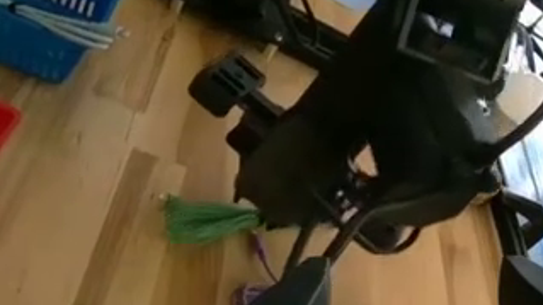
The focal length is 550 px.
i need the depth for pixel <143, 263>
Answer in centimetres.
Roughly 39.9 cm.

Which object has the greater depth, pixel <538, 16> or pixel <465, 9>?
Pixel <538, 16>.

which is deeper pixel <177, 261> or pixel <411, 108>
Pixel <177, 261>.

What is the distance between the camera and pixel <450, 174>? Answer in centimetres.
Roughly 26.4 cm.

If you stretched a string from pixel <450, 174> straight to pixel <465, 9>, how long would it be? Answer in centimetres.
Roughly 8.7 cm.

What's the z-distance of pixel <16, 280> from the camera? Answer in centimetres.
Roughly 35.7 cm.

